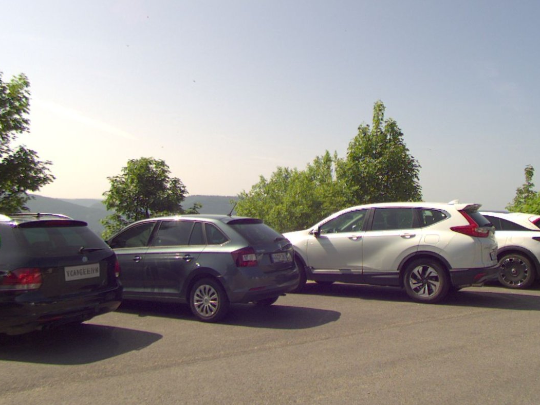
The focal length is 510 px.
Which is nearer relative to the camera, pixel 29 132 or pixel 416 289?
pixel 416 289

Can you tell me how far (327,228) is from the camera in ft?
31.1

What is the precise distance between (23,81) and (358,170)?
10719mm

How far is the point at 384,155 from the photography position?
16185 mm

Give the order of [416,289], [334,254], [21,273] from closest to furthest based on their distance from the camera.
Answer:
[21,273]
[416,289]
[334,254]

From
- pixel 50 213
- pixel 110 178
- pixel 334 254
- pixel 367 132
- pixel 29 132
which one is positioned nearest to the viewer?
pixel 50 213

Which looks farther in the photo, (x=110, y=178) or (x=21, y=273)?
(x=110, y=178)

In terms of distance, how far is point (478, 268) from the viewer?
316 inches

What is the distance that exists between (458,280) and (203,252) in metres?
4.09

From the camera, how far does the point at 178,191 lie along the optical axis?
20.4 m

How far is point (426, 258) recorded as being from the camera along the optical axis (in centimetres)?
836

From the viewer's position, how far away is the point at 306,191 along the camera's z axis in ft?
55.0

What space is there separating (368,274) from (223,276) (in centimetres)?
311

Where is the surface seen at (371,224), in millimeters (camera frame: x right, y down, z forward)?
(1811, 377, 9122)

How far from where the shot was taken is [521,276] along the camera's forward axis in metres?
9.92

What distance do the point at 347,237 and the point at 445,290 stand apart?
189 cm

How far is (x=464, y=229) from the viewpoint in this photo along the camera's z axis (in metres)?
8.22

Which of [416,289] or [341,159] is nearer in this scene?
[416,289]

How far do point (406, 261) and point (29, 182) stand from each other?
36.0 ft

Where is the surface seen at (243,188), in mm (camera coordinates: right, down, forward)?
(-819, -406, 16137)

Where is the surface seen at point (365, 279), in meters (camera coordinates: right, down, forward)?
(1.69, 1.31, 9.02)

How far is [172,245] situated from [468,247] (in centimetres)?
462

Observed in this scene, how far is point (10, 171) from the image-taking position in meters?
14.1
